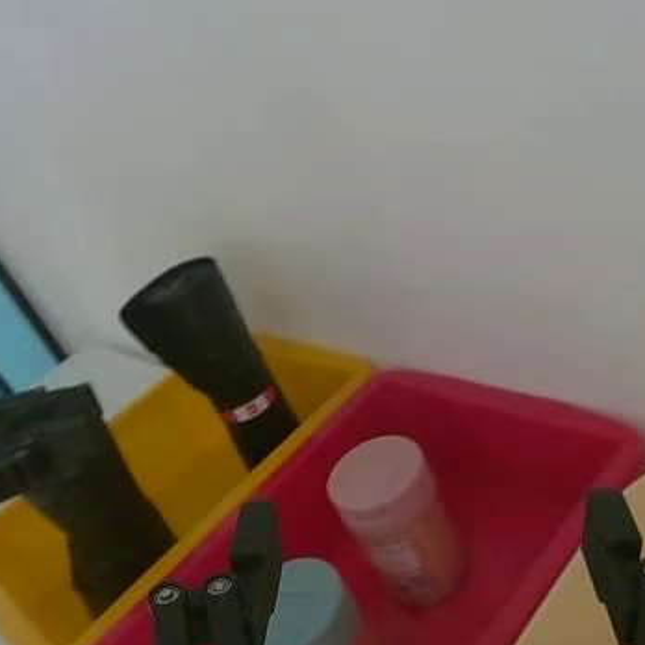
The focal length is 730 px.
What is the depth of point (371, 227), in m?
0.394
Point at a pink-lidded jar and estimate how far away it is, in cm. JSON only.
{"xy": [382, 484], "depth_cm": 35.0}
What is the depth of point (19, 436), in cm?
34.7
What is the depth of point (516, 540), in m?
0.396
